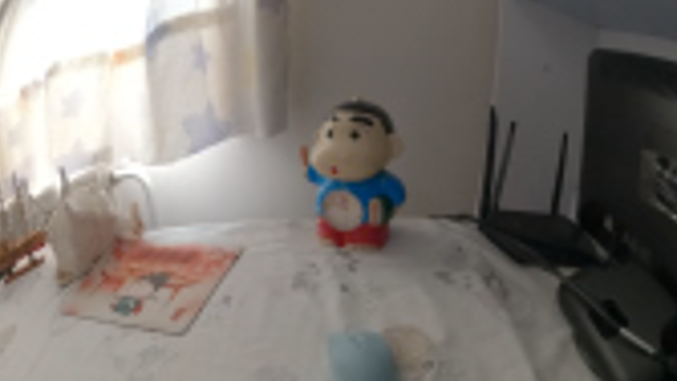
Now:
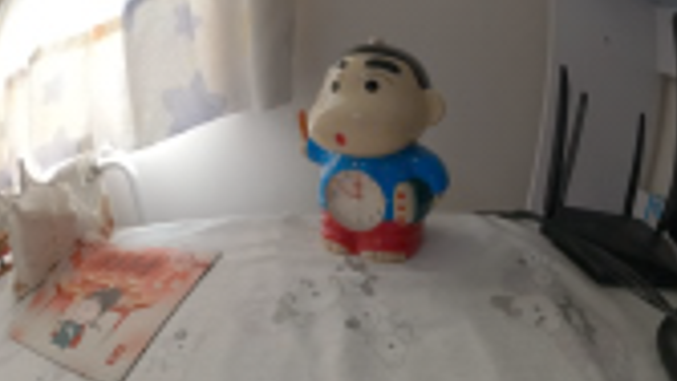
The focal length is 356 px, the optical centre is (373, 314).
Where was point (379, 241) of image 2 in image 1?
[358, 237]
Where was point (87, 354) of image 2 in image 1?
[151, 316]
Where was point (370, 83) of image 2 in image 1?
[354, 133]
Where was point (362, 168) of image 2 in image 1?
[348, 188]
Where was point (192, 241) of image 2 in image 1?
[218, 239]
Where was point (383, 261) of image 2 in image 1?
[361, 250]
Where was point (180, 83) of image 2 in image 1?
[196, 111]
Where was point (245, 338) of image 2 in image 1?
[274, 299]
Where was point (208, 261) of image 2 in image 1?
[236, 252]
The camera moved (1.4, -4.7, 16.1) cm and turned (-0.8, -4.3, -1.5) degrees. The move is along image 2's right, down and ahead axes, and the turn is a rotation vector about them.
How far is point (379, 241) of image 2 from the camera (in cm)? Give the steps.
Match in image 1: (358, 237)
Lens distortion: small
Without the rotation = (358, 237) rotated by (0.8, 4.3, 1.5) degrees = (387, 232)
Parallax in y = 232 - 241 = -9 px, too small to triangulate
Depth by eye ~ 34.9 cm
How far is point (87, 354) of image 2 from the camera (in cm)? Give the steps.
Match in image 1: (151, 316)
Lens distortion: too large to triangulate
Depth by eye ~ 24.7 cm
